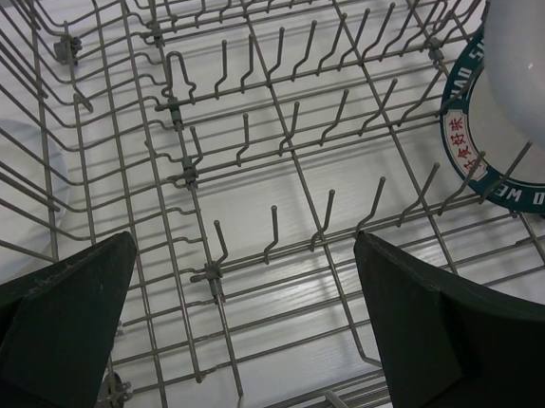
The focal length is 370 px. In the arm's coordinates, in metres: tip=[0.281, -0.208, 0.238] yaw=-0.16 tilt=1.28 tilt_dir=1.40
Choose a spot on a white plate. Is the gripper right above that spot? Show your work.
White plate: at (14, 229)
Where the gripper would land: (247, 308)
Offset right in the image ≈ -0.234 m
Offset up in the image ≈ 0.078 m
Image right, in the arm's axes = (cos(yaw), sin(yaw)) = (cos(-0.16), sin(-0.16)) = (0.987, -0.159)
Image up, in the arm's axes = (-sin(yaw), cos(yaw)) = (0.159, 0.987)
Move = offset right · image right + offset up · image up = -0.234 · (0.987, -0.159) + 0.078 · (0.159, 0.987) = (-0.219, 0.114) m
Target = tip + move = (0.281, -0.208) + (-0.219, 0.114) = (0.062, -0.094) m
Distance to move = √((-0.219)² + 0.114²) = 0.247 m
Lined up (within 0.02 m)? 0.247 ≥ 0.02, so no
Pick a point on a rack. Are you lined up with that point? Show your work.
Rack: at (185, 101)
Where the gripper would land: (247, 308)
Offset right in the image ≈ -0.068 m
Offset up in the image ≈ 0.218 m
Image right, in the arm's axes = (cos(yaw), sin(yaw)) = (cos(-0.16), sin(-0.16)) = (0.987, -0.159)
Image up, in the arm's axes = (-sin(yaw), cos(yaw)) = (0.159, 0.987)
Move = offset right · image right + offset up · image up = -0.068 · (0.987, -0.159) + 0.218 · (0.159, 0.987) = (-0.032, 0.226) m
Target = tip + move = (0.281, -0.208) + (-0.032, 0.226) = (0.249, 0.018) m
Distance to move = √((-0.032)² + 0.226²) = 0.228 m
Lined up (within 0.02 m)? 0.228 ≥ 0.02, so no
